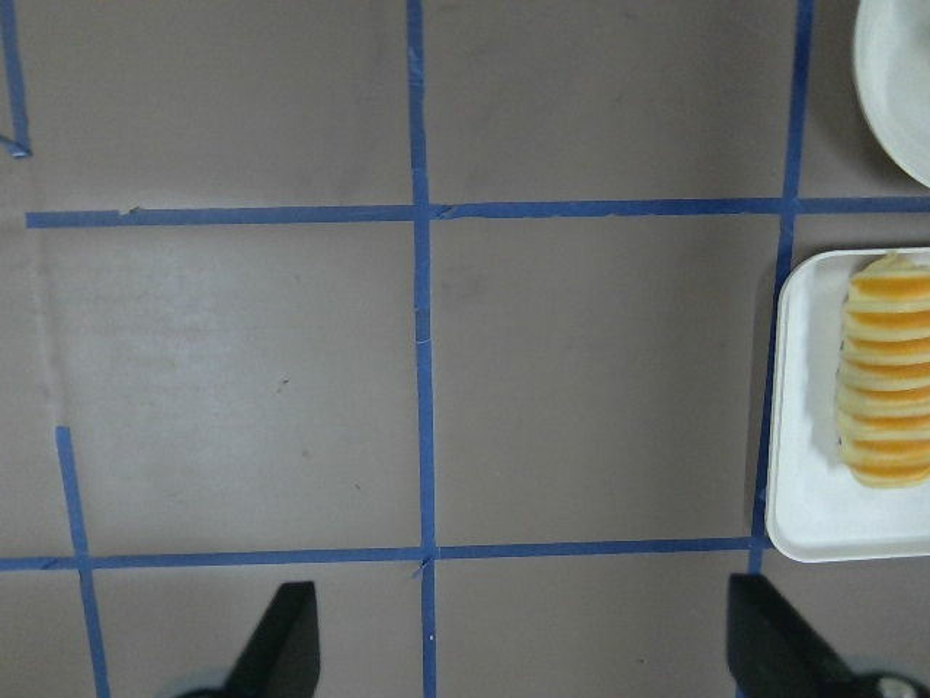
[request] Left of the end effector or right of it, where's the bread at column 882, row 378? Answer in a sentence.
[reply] From the hand's current position, the bread at column 882, row 378 is to the right.
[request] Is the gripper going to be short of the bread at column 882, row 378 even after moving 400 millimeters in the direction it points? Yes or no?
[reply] no
